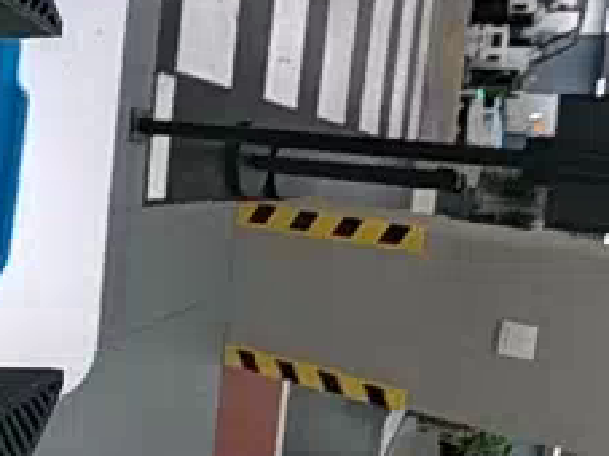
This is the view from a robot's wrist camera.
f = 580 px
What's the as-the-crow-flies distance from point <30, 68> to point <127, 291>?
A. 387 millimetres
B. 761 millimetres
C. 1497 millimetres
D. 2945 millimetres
C.
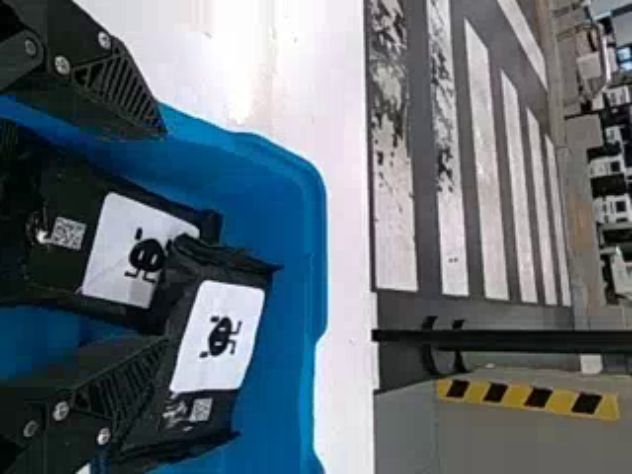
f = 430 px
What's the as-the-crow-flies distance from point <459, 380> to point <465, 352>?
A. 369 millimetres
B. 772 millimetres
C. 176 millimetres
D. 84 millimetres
A.
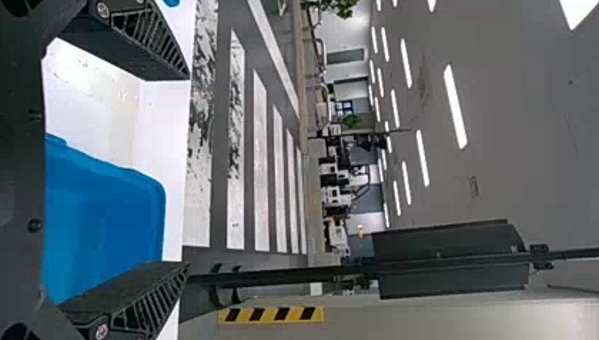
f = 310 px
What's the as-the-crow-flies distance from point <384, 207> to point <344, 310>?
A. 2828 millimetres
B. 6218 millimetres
B.
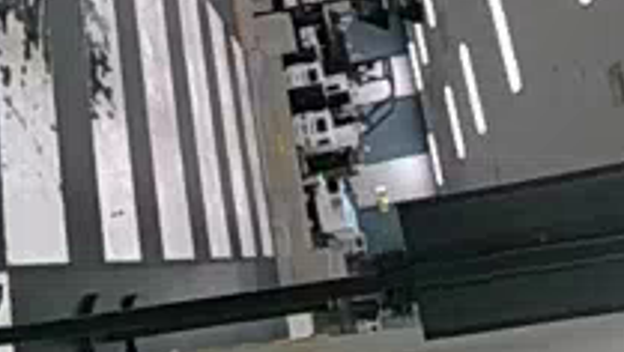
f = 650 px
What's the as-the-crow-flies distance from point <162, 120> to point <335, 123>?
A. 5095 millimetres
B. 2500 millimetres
A.
